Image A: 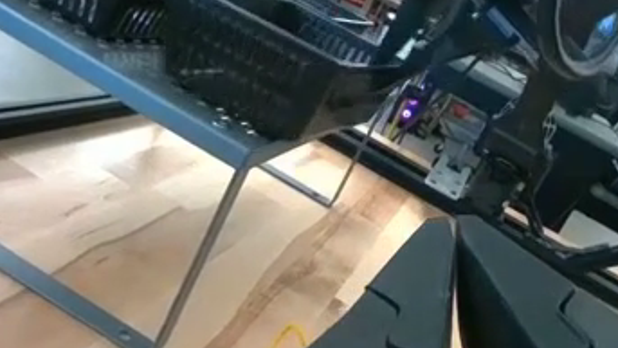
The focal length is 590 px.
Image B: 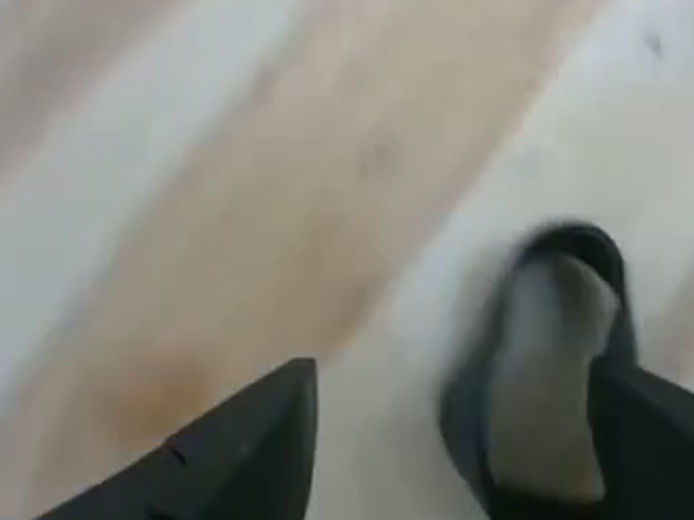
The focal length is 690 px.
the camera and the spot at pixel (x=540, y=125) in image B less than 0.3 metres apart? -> yes
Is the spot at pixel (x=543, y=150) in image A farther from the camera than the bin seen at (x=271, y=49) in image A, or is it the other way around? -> The spot at pixel (x=543, y=150) in image A, I'd say.
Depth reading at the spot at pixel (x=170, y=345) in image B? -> That's 0.119 metres.
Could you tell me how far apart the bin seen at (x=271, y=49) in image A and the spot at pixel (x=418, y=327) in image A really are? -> About 0.234 metres, straight-line.
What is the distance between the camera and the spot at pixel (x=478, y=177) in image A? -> Estimated at 0.749 metres.
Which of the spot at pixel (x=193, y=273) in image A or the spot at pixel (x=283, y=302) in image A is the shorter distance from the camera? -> The spot at pixel (x=193, y=273) in image A is the nearer one.
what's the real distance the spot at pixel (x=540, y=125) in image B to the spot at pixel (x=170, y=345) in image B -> roughly 0.077 metres
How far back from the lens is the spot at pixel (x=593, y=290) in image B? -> The spot at pixel (x=593, y=290) in image B sits about 0.124 metres away.
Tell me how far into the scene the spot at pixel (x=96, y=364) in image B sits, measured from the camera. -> I'd say 0.118 metres.
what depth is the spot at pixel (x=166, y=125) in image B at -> It's 0.120 metres away.
